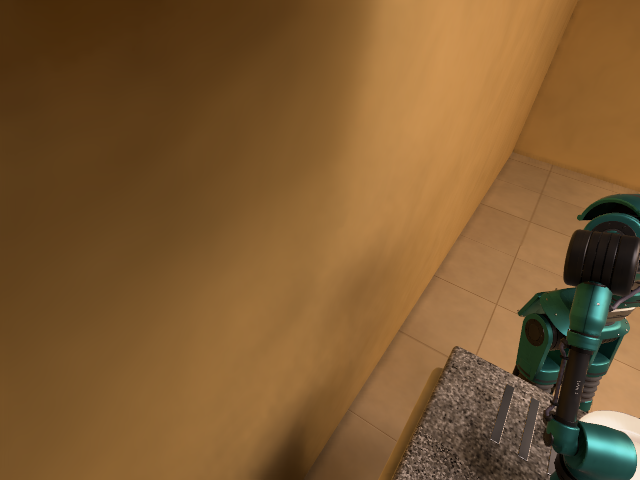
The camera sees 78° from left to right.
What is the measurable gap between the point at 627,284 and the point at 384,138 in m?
0.446

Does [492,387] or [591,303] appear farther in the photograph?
[492,387]

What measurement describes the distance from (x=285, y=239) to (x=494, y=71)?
1239 mm

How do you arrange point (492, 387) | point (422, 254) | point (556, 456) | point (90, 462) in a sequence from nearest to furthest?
1. point (90, 462)
2. point (556, 456)
3. point (492, 387)
4. point (422, 254)

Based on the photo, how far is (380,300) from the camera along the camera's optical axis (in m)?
1.364

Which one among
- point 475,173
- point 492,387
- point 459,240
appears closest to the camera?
point 492,387

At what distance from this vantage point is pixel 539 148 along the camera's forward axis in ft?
13.085

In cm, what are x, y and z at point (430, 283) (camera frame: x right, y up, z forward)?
(68.7, -27.1, 245.3)

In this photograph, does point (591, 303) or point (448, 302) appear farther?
point (448, 302)

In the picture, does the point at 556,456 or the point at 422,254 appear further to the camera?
the point at 422,254

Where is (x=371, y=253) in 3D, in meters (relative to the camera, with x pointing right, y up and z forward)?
(0.132, -0.034, 1.007)

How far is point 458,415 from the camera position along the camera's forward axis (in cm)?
80.4

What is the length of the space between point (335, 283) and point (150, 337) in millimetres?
496

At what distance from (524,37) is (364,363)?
1535 millimetres

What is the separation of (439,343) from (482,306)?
0.438m

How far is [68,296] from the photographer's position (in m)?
0.303

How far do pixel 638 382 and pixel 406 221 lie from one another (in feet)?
5.835

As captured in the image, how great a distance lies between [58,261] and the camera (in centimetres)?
28.4

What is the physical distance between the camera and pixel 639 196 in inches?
31.72

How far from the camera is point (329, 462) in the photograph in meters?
1.579

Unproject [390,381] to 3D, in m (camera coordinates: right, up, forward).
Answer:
(0.338, -0.679, 1.891)

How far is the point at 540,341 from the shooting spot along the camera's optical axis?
114.3cm

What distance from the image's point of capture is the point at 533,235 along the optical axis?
9.750 ft
